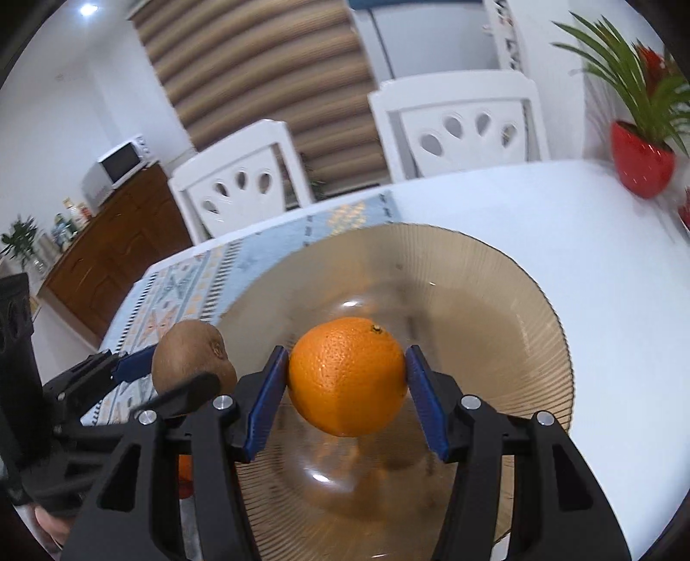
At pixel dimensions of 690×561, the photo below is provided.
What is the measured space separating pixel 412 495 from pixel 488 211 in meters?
0.343

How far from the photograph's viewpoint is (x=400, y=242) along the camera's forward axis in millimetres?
234

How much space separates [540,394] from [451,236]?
0.453 feet

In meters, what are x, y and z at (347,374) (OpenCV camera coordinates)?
(0.001, 0.036, 0.102)

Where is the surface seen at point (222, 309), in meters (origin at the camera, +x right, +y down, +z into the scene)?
(-0.177, 0.034, 0.356)

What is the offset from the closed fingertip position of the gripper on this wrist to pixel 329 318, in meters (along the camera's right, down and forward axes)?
(-0.017, -0.004, 0.131)

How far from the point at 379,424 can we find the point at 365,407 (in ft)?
0.050

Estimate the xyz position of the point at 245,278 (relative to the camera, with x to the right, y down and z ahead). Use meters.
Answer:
(-0.152, -0.010, 0.387)

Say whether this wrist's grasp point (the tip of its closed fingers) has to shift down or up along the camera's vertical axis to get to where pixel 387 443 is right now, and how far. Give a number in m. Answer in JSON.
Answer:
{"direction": "down", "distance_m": 0.087}

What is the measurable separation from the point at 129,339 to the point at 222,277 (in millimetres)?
264

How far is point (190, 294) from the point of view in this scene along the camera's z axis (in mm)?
414

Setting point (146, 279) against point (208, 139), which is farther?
point (208, 139)

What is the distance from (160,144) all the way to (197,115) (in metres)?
0.409

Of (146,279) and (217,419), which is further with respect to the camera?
(146,279)

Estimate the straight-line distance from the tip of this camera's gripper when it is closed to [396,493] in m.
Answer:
0.121

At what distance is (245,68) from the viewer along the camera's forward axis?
43.65 inches

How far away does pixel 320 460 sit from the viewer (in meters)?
0.185

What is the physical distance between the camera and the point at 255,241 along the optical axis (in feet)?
1.476

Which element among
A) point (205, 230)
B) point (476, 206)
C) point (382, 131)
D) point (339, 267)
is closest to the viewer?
point (339, 267)

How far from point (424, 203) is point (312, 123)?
4.553ft

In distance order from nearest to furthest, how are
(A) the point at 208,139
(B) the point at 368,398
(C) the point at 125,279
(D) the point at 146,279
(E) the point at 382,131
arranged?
(B) the point at 368,398
(E) the point at 382,131
(D) the point at 146,279
(C) the point at 125,279
(A) the point at 208,139

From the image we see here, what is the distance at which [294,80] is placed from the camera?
1.194 m

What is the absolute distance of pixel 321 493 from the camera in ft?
0.538

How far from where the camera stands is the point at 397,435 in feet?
0.598

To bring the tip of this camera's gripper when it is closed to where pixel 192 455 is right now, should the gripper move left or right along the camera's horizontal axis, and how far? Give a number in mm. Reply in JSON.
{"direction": "left", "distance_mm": 40}

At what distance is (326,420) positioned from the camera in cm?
10.3

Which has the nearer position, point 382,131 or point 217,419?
point 217,419
